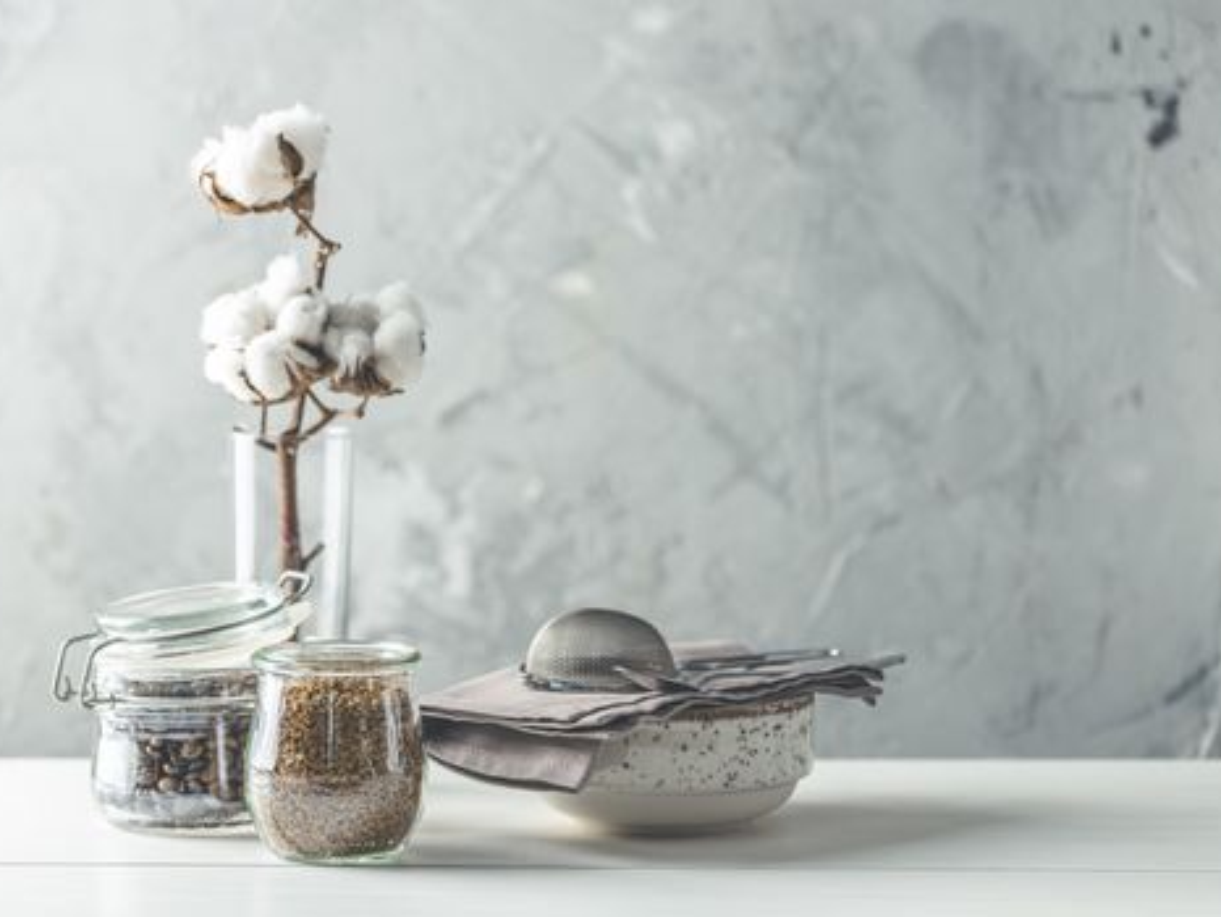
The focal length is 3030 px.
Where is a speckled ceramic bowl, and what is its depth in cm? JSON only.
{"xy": [698, 768], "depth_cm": 122.9}
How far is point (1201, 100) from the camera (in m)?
1.598
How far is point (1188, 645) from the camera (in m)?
1.619
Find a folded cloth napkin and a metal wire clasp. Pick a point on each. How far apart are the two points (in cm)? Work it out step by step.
Folded cloth napkin: pixel (585, 721), depth ≈ 120.7 cm
Metal wire clasp: pixel (100, 640), depth ≈ 125.6 cm
Offset in the image plane ≈ 20.3 cm
Depth offset = 125.6 - 120.7 = 4.9 cm
Total distance = √(offset in the image plane² + depth offset²) = √(20.3² + 4.9²) = 20.9 cm
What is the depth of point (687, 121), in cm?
159.2
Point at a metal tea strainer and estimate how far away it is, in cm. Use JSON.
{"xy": [630, 656], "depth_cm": 126.2}
